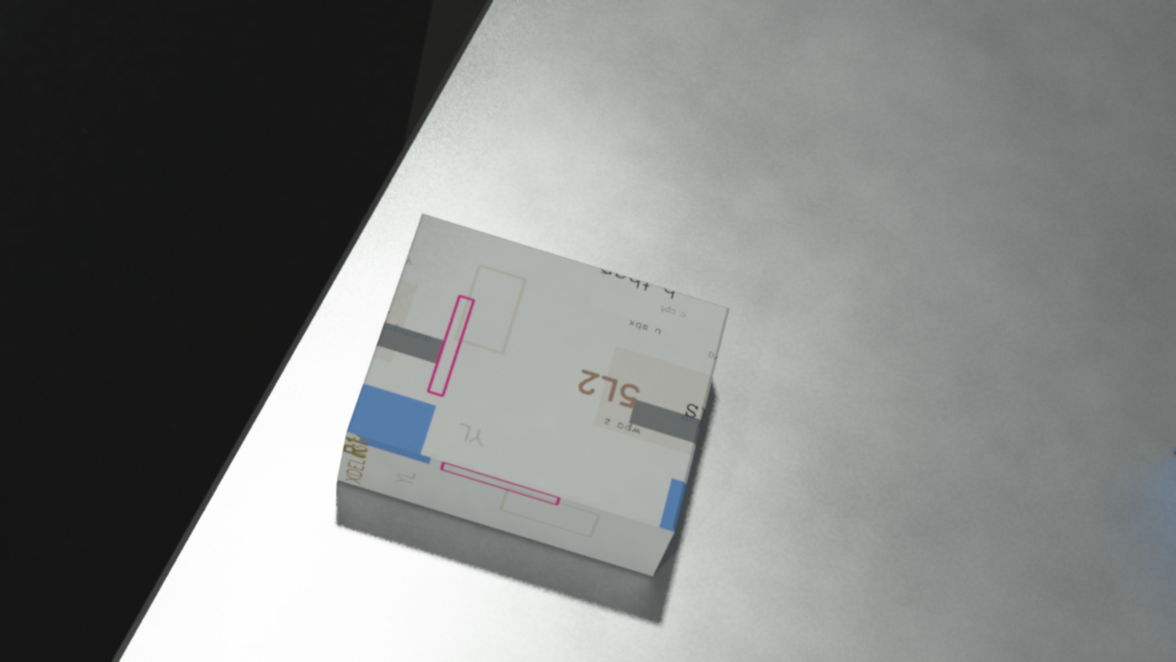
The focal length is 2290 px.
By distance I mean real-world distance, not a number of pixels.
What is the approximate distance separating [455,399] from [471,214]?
7.8 centimetres

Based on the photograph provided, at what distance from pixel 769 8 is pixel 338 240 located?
60.5cm

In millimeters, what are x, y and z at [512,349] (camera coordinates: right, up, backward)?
(-19, -4, -568)

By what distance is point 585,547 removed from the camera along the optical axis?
1.864 feet

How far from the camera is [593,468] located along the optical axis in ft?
1.82

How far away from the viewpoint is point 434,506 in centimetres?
56.9

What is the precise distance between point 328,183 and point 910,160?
539mm

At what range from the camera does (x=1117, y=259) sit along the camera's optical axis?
0.65m

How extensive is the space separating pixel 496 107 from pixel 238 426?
59.0cm

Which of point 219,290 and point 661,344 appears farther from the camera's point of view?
point 219,290

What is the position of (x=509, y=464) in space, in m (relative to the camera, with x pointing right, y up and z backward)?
(-0.019, -0.032, -0.551)

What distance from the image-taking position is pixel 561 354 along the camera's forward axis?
0.57m

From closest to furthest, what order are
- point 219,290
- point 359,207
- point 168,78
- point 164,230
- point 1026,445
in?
point 1026,445 < point 168,78 < point 164,230 < point 219,290 < point 359,207

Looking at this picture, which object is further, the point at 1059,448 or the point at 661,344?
the point at 1059,448

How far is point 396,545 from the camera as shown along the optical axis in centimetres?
56.4

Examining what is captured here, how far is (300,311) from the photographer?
1.23m

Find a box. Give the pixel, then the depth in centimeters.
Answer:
[535,395], 56.3 centimeters

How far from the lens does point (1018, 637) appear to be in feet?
1.91
